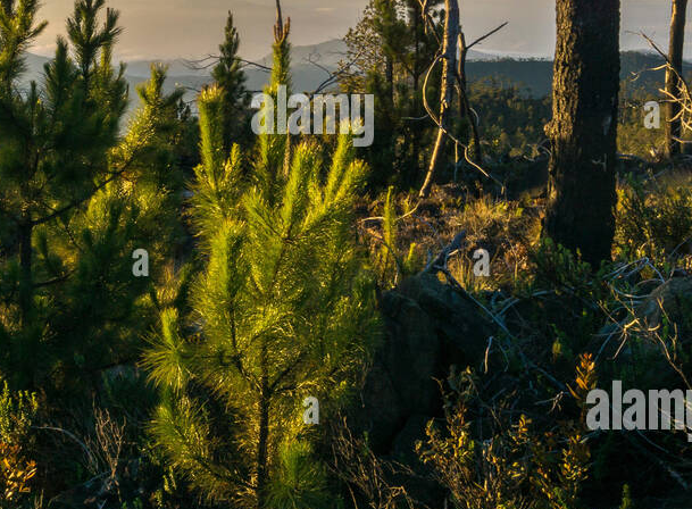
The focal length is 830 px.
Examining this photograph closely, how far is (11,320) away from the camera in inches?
199

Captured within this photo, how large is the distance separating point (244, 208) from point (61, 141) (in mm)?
1986

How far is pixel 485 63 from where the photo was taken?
66958 mm

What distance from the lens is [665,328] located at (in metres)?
5.03

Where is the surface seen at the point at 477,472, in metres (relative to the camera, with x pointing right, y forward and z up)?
(0.64, 4.27, -1.06)

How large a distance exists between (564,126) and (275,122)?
3.83 metres

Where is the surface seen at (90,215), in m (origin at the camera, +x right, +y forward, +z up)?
(-1.61, 5.17, 0.25)

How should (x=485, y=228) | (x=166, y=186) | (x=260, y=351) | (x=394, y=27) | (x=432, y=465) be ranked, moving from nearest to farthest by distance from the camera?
1. (x=260, y=351)
2. (x=432, y=465)
3. (x=166, y=186)
4. (x=485, y=228)
5. (x=394, y=27)

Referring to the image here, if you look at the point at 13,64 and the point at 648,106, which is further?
the point at 648,106

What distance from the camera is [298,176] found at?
325cm

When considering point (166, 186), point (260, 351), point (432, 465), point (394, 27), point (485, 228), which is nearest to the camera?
point (260, 351)

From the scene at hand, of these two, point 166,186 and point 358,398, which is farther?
point 166,186

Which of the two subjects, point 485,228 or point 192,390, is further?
point 485,228

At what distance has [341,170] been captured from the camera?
349cm

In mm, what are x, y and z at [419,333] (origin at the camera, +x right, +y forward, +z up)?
(427, 4966, -453)

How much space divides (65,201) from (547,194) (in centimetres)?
391

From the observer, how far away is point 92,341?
5104 millimetres

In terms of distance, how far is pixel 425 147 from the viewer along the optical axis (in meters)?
13.9

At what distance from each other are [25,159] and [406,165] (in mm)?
9138

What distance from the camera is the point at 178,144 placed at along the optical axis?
5.93m

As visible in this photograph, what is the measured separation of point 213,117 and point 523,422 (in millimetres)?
2133

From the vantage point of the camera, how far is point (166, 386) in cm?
354

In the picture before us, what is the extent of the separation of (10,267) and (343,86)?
33.5 feet
